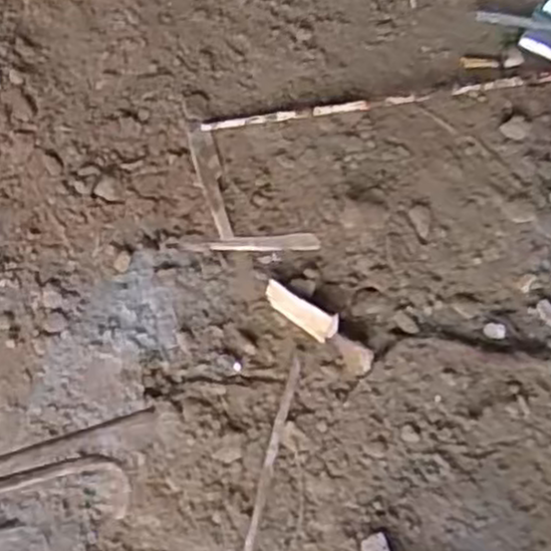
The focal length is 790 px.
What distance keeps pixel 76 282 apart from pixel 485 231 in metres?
0.357

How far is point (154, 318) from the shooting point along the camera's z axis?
2.176ft

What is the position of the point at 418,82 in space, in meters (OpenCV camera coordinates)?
(0.133, -0.180, 0.729)

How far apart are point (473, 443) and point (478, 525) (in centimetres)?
6.0

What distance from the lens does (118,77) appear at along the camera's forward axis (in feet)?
2.382

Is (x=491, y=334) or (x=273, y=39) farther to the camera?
(x=273, y=39)

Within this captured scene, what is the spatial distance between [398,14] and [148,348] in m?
0.397

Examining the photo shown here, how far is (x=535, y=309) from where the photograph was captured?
0.672m

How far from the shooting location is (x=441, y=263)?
0.681 meters

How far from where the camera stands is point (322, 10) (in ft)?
2.466

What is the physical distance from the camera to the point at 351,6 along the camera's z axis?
0.754 metres

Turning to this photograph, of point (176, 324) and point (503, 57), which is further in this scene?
point (503, 57)

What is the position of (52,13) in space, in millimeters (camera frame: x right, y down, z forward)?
(-221, -260, 751)

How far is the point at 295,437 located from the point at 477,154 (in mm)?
298

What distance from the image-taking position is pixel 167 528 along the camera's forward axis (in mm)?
624

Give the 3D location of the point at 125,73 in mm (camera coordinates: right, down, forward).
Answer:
(-143, -192, 727)

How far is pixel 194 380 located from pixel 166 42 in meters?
0.322

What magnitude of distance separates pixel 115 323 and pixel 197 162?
0.163 meters

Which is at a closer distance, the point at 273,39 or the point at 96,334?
the point at 96,334

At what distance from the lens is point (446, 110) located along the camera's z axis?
0.718 m

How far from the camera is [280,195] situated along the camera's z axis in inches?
27.53
